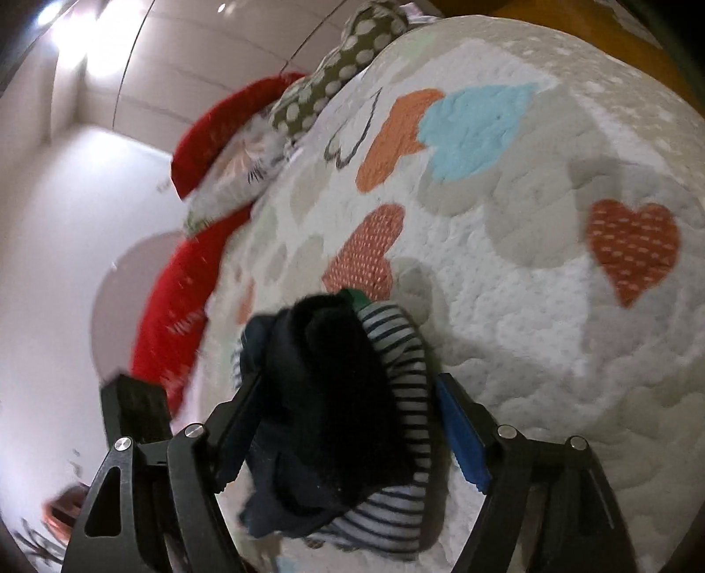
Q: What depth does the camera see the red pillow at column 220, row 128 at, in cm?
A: 64.8 cm
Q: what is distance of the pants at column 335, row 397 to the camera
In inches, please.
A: 3.9 in
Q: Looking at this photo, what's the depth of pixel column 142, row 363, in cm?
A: 76.9 cm
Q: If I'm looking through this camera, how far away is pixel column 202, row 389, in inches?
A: 21.9 in
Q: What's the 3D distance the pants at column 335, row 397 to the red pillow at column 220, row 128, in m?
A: 0.892 m
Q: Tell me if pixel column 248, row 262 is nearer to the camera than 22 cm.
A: no
